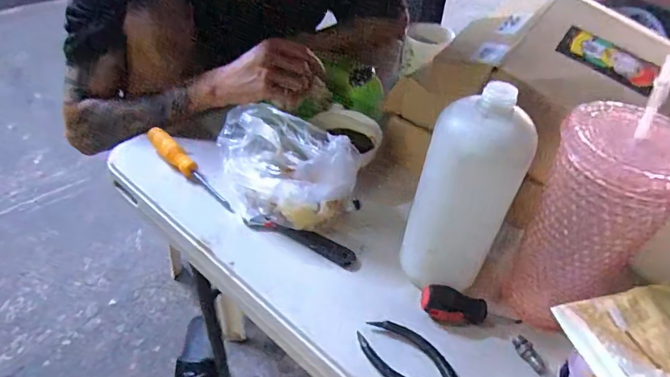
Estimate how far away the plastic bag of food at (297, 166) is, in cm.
52.8
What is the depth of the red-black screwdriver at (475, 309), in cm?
42.5
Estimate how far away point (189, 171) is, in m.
0.545
